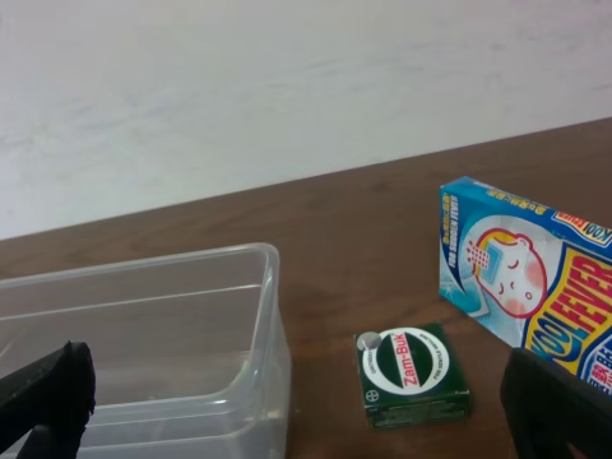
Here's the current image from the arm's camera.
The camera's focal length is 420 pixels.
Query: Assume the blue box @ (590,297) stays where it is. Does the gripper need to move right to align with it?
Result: Yes
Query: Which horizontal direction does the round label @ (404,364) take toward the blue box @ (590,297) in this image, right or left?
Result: Right
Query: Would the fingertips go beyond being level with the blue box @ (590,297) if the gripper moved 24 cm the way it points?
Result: Yes
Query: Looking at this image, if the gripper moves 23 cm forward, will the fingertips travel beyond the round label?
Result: Yes
